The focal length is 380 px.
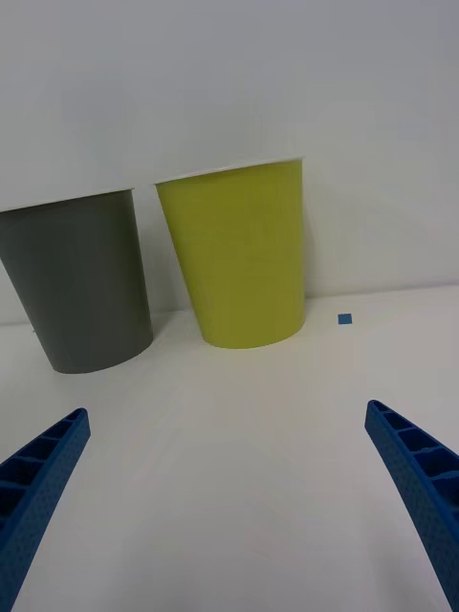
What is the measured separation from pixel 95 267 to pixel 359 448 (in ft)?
1.186

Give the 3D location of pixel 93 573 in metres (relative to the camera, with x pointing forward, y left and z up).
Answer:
(0.236, 0.086, -0.169)

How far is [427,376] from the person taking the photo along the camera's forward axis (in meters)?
0.376

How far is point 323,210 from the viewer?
60.1cm

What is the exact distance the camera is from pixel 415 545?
21.8cm

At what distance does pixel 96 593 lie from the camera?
0.733 ft

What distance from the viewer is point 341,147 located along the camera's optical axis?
55.8 cm

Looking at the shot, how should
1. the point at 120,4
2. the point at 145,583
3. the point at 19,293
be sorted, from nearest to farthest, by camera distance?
the point at 145,583 → the point at 19,293 → the point at 120,4

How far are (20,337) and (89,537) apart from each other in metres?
0.562

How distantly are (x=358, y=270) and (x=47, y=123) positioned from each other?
0.576 meters

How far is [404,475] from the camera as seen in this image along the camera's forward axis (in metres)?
0.114

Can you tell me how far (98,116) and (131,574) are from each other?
0.622 meters

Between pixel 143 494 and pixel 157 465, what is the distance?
3.2 centimetres

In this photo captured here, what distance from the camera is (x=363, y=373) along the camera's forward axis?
0.402m

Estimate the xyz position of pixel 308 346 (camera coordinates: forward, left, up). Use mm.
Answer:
(486, -104, -52)

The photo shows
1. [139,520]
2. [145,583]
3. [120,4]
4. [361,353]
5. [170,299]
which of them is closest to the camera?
[145,583]

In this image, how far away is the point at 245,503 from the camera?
268 millimetres

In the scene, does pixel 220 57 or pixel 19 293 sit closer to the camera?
pixel 19 293

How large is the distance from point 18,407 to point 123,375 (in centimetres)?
12.9

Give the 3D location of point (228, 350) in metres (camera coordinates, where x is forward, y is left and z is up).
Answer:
(0.514, 0.000, -0.060)

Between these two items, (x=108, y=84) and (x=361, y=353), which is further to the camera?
(x=108, y=84)

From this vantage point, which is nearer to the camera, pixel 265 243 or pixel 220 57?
pixel 265 243

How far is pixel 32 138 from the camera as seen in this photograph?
637 millimetres
